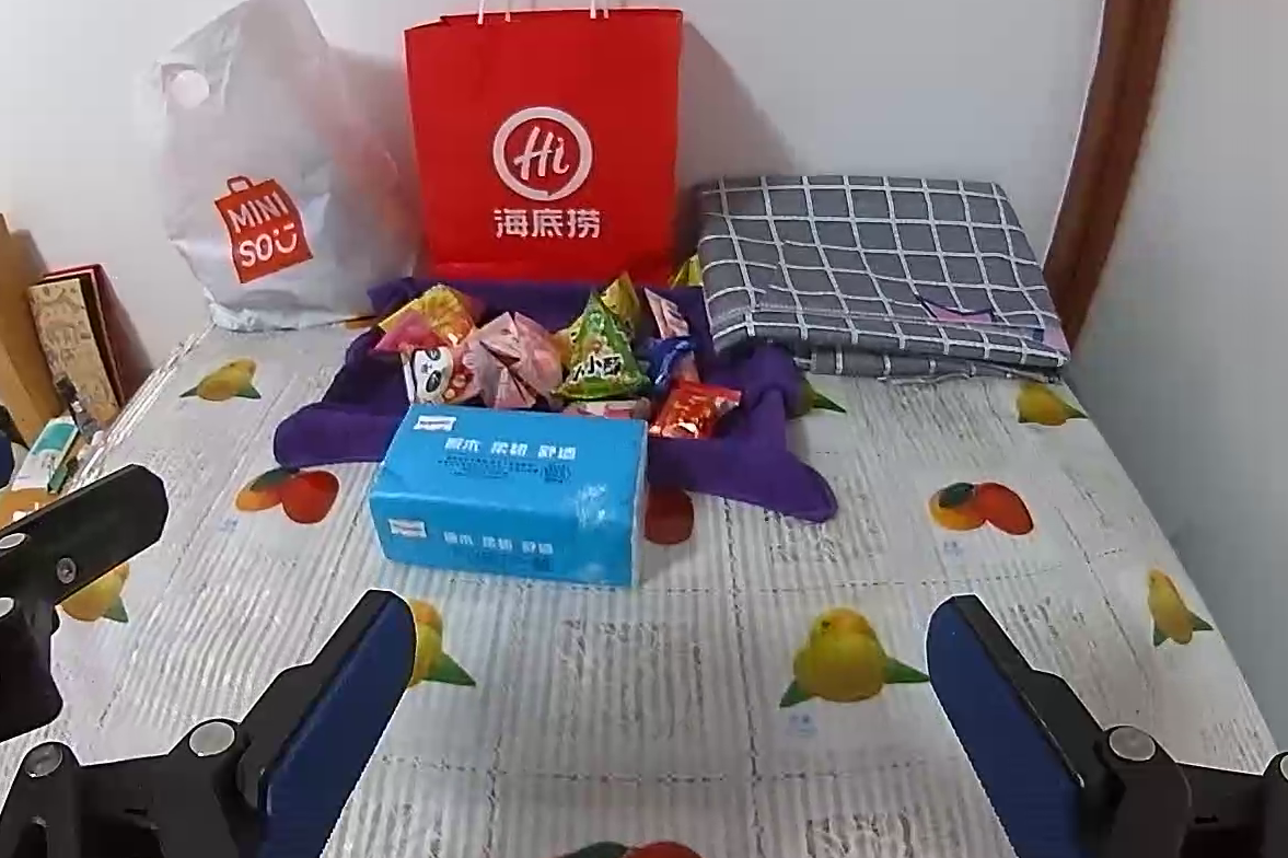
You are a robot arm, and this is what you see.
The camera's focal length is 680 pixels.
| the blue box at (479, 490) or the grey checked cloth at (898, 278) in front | blue box |
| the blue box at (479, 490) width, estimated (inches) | 4 |
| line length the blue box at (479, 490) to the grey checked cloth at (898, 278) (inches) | 17 |
